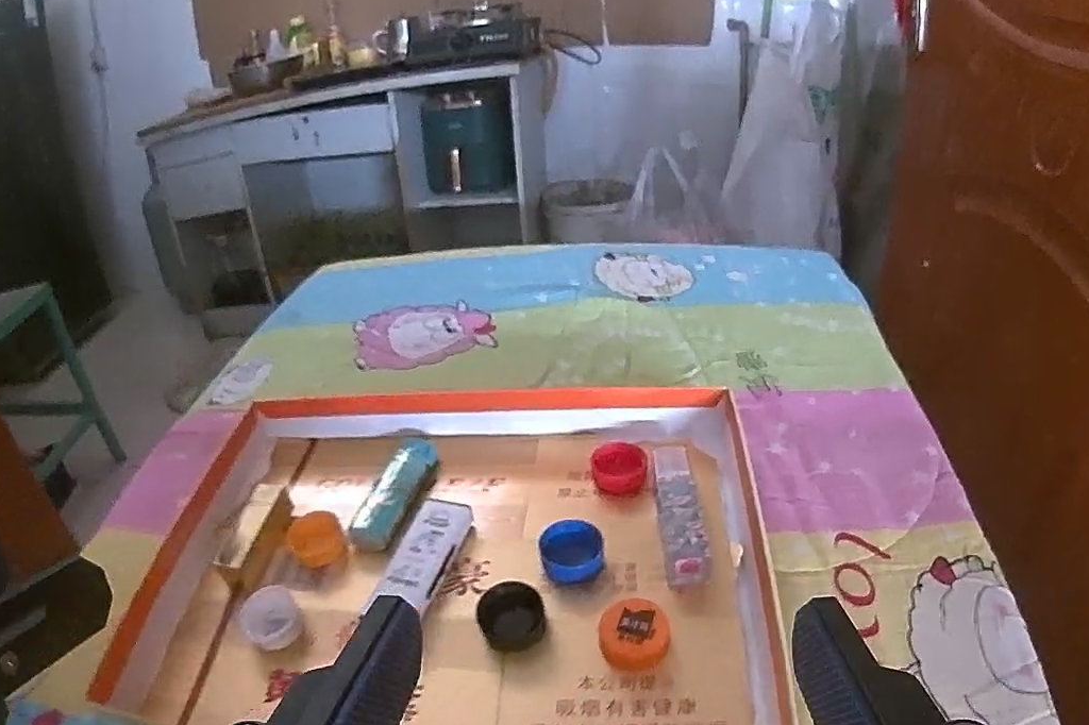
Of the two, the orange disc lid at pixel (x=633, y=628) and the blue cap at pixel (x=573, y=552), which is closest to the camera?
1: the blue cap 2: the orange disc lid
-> 2
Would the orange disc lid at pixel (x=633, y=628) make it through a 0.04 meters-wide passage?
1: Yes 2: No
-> 1
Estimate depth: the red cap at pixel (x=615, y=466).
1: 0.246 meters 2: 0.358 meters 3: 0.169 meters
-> 2
